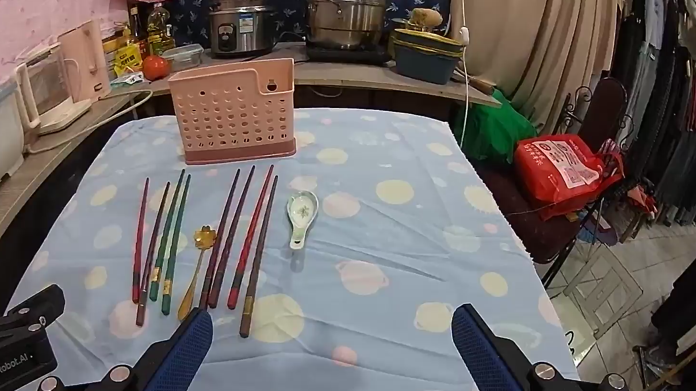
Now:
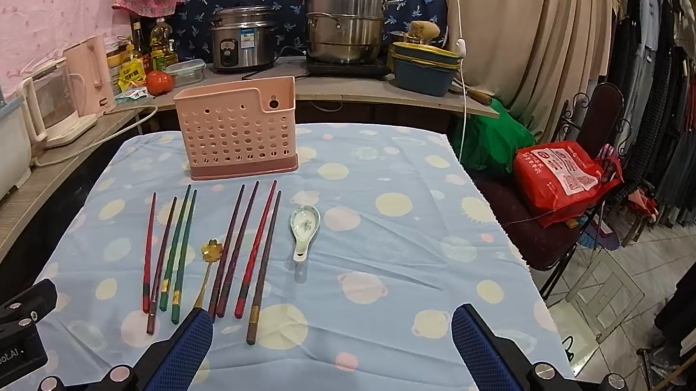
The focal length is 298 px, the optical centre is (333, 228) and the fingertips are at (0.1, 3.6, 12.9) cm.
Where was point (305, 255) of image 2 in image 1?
[302, 243]
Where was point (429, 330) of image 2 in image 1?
[431, 323]
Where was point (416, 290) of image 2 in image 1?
[418, 280]
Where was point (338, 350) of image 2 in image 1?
[336, 343]
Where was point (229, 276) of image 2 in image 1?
[222, 265]
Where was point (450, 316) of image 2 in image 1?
[452, 312]
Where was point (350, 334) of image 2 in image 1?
[349, 327]
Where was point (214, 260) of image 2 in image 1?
[207, 247]
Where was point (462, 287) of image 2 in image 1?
[465, 278]
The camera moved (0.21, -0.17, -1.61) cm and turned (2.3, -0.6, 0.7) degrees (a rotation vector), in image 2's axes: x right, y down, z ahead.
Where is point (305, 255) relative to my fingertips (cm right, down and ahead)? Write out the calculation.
Same point in image 1: (302, 243)
Lens distortion: small
Without the rotation = (302, 243) rotated by (-2.3, 0.6, -0.7) degrees = (305, 255)
Parallax in x = 305 − 305 = 0 px, too small to triangulate
Depth by eye ≈ 31.3 cm
Right of the camera = (x − centre x) × depth ÷ focal length = (305 − 333) × 31.3 ÷ 298 = -2.9 cm
Down from the camera = (y − centre y) × depth ÷ focal length = (255 − 228) × 31.3 ÷ 298 = 2.8 cm
From the fingertips = (right, down, depth) − fingertips = (-2.9, 2.8, 31.3) − (0.1, 3.6, 12.9) = (-3.0, -0.8, 18.4) cm
If I closed now, would that point be between the fingertips? no
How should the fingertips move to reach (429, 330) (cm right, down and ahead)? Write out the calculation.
Same point in image 1: (431, 323)
Lens distortion: small
Without the rotation = (431, 323) rotated by (-2.3, 0.6, -0.7) degrees = (437, 335)
Parallax in x = 437 − 429 = 8 px, too small to triangulate
Depth by eye ≈ 26.7 cm
Right of the camera ≈ 9.3 cm
Down from the camera ≈ 10.0 cm
From the fingertips = (right, down, depth) − fingertips = (9.3, 10.0, 26.7) − (0.1, 3.6, 12.9) = (9.2, 6.4, 13.8) cm
If I closed now, would that point be between the fingertips? no
